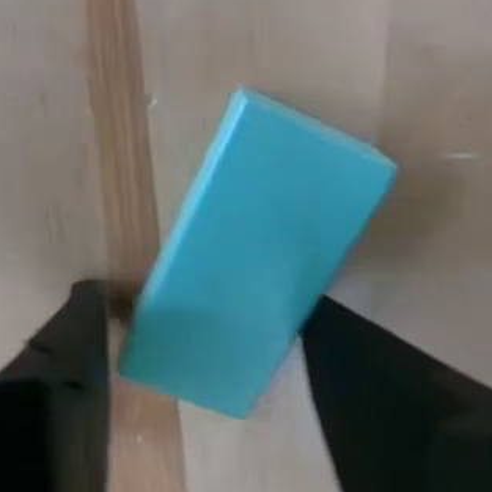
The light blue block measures 2.9 centimeters across.
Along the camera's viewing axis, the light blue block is 8.3 centimeters out.
